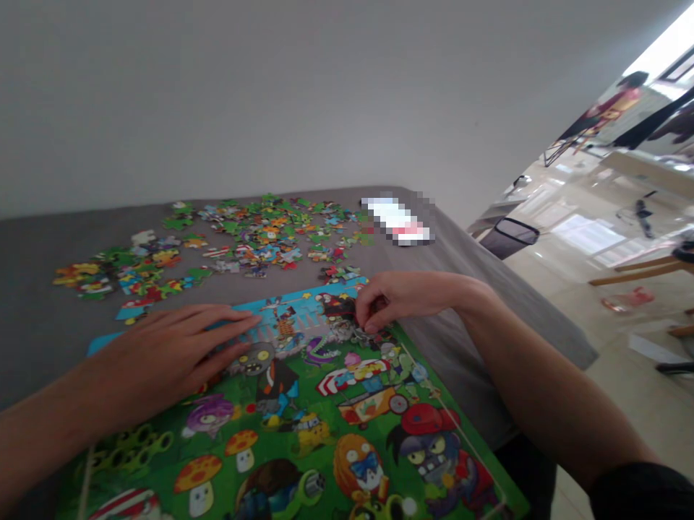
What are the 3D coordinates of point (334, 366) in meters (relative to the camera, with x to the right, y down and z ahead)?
(-0.013, 0.145, 0.236)

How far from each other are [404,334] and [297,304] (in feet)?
0.447

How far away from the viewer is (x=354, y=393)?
22.2 cm

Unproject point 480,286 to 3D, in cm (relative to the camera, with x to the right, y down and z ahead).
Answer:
(12.2, 3.2, 20.8)

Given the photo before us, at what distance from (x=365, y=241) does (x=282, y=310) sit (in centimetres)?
19.1

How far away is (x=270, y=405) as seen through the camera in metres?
0.205

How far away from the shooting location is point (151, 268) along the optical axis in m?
0.278

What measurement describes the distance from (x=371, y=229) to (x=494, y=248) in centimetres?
110.4

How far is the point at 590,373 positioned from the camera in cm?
87.0

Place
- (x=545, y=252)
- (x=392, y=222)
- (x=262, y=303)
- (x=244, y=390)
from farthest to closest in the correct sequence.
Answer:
(x=545, y=252)
(x=392, y=222)
(x=262, y=303)
(x=244, y=390)

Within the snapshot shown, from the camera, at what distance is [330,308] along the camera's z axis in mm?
286

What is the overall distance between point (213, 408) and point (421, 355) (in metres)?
0.208

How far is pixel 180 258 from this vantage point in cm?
29.6

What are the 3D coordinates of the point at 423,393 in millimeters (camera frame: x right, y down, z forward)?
(77, 178, 230)

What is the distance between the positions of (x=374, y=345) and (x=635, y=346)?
5.107ft

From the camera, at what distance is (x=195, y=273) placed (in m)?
0.287

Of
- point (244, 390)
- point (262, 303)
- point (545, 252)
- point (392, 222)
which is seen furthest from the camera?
point (545, 252)

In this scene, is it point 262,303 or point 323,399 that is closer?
point 323,399

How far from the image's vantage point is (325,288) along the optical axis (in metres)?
0.304

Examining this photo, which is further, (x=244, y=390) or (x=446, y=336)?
(x=446, y=336)

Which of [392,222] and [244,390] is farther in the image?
[392,222]

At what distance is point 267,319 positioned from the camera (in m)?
0.263

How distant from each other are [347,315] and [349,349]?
0.050 metres
